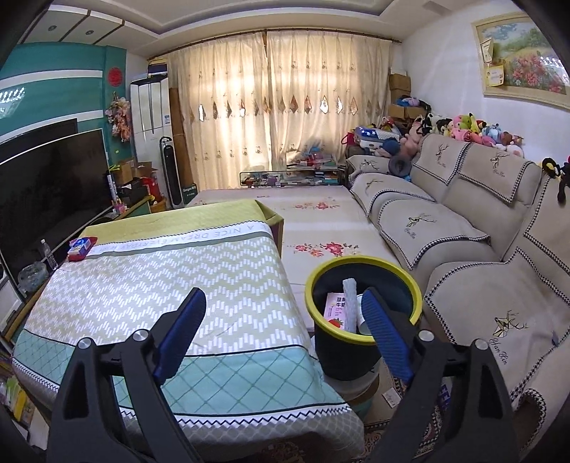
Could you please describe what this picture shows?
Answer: It shows a living room with a cloth-covered table, a large sofa, a television, a bin and closed curtains, with dark gripper fingers in the foreground.
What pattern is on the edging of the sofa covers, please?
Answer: A black and white zigzag trim
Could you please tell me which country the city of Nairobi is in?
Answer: Nairobi is in Kenya.
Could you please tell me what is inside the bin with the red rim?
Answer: The bin's rim is yellow-green, not red; it holds some pink and white items.
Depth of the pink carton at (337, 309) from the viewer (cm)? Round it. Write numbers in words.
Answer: forty-three centimetres
